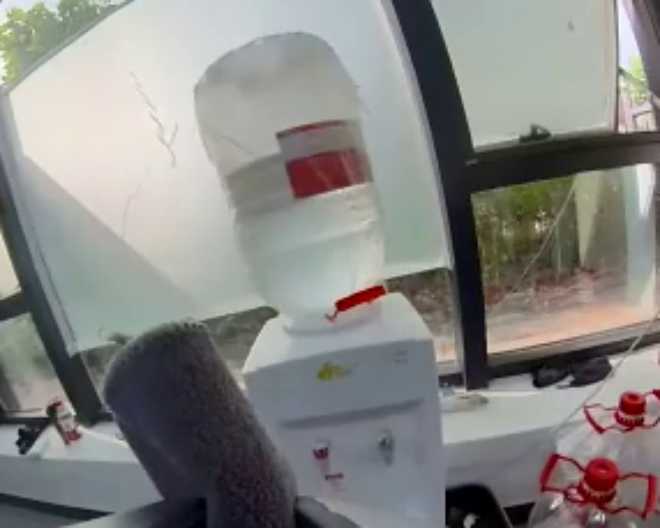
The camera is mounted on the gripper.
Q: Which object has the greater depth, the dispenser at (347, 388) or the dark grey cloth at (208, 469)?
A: The dispenser.
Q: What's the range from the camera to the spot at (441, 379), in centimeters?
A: 117.7 cm.
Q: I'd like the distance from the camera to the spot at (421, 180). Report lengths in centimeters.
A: 112.1 cm.
